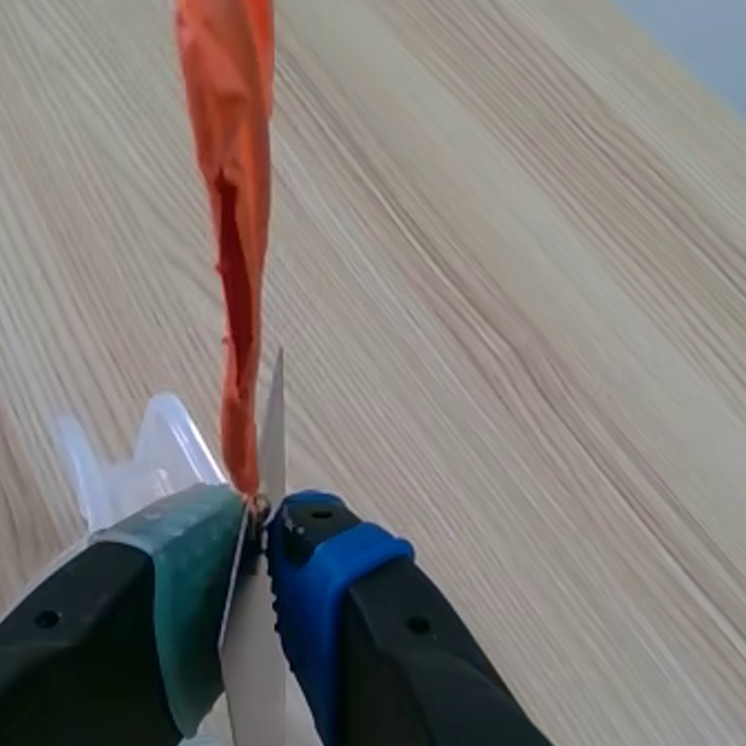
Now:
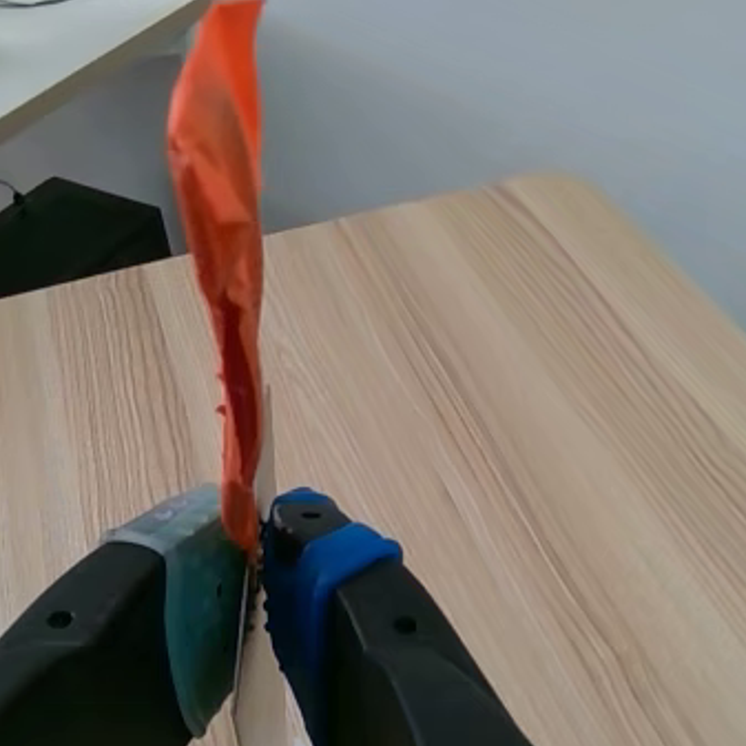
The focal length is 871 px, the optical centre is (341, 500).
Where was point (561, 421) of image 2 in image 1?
[405, 75]
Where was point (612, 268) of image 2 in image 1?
out of view
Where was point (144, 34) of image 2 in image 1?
out of view
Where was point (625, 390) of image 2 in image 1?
[481, 47]
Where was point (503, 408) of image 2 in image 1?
[327, 55]
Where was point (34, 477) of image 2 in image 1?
out of view
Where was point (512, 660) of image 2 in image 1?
[376, 357]
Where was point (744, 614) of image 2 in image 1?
[660, 301]
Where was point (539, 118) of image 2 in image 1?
out of view
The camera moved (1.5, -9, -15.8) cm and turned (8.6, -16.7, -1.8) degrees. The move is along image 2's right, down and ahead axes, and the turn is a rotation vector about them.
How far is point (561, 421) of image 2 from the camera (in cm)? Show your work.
In image 1: (405, 75)
Lens distortion: small
Without the rotation = (405, 75) rotated by (-8.6, 16.7, 1.8) degrees = (673, 212)
Disparity in y = 212 - 421 = -209 px
Pixels from centre = 212 - 500 = -288 px
Depth = (focal length * move down - pixels from centre * move ahead) / disparity = (871 * (-9) - (-288) * (-15.8)) / (-209) = (-7839 - 4550.4) / (-209) = -12389.4 / (-209) = 59.3 cm
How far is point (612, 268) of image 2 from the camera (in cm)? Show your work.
In image 1: out of view, so can't triangulate
Estimated depth ≈ 68.7 cm
